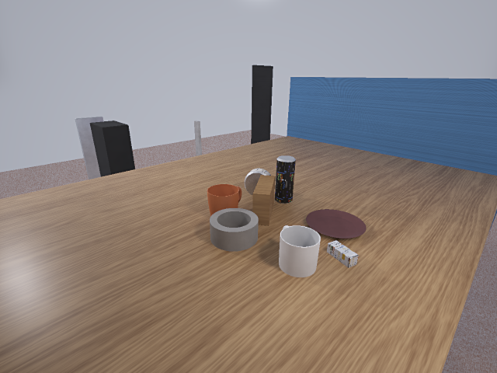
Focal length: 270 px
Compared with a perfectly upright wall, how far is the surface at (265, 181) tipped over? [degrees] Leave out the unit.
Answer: 90
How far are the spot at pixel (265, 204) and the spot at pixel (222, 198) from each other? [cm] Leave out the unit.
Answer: 10.7
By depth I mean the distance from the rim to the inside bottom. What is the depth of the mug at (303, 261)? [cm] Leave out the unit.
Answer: 6.4
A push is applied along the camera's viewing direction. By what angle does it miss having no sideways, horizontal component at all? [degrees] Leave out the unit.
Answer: 68
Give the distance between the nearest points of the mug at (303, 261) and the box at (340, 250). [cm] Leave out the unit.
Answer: 4.4
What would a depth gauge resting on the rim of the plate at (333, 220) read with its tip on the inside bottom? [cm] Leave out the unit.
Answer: 1.0
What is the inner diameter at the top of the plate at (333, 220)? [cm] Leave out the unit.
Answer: 14.0
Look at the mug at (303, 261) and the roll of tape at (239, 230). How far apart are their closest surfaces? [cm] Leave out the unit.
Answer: 5.6
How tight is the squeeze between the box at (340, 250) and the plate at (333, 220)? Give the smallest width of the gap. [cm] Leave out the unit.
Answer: 2.9
